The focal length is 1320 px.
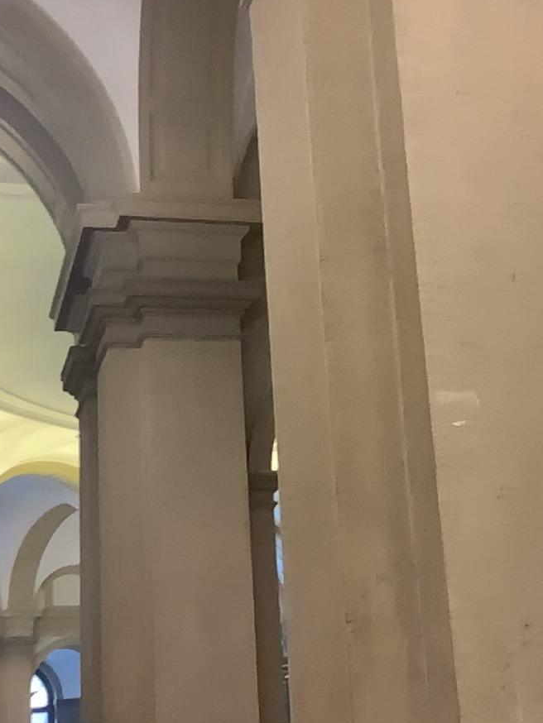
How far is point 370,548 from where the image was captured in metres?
3.10

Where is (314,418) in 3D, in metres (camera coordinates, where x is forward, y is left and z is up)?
(3.42, -0.11, -0.15)

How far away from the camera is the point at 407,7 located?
3.38 metres

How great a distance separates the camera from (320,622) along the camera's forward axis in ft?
10.5

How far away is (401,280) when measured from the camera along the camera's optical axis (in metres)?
3.22

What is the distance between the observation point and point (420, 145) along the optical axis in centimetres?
327

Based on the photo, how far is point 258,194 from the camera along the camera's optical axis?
12.1 feet

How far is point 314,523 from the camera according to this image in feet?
11.1

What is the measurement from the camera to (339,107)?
348 cm

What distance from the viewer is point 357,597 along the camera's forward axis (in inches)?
122
